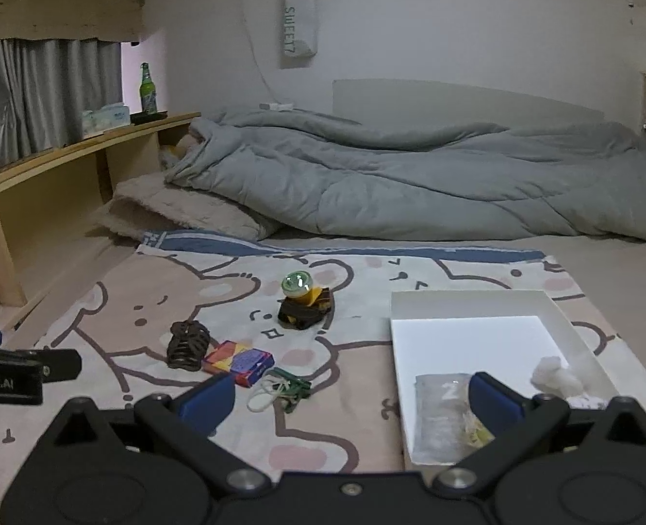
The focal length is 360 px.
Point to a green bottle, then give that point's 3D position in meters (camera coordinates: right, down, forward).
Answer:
(147, 89), at (-0.735, -0.719, 1.244)

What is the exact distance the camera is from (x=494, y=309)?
550mm

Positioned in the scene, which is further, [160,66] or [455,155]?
[160,66]

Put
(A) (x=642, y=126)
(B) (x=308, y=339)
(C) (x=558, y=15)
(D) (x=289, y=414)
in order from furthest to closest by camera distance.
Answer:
1. (A) (x=642, y=126)
2. (C) (x=558, y=15)
3. (B) (x=308, y=339)
4. (D) (x=289, y=414)

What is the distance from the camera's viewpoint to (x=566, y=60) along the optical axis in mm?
1072

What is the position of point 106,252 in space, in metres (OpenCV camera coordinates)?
(-0.598, -0.036, 0.869)

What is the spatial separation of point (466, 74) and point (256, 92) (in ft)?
2.734

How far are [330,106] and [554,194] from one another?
0.891 m

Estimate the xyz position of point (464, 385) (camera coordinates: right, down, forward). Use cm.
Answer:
(16.9, 14.7, 39.2)

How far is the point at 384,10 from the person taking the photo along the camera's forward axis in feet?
3.709

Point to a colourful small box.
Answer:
[238, 361]

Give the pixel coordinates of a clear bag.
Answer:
(439, 415)

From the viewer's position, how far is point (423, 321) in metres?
0.562

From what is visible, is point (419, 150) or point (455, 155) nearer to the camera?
point (455, 155)

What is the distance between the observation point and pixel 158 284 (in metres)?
0.704

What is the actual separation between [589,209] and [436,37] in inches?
33.72

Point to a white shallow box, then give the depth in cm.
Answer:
(488, 304), 55.0 cm

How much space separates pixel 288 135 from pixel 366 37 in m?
0.561

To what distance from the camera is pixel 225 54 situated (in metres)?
1.276

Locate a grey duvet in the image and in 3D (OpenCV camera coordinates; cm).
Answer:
[420,187], at (25.4, -20.0, 91.7)

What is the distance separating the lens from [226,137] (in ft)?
2.967

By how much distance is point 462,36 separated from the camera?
112.7cm
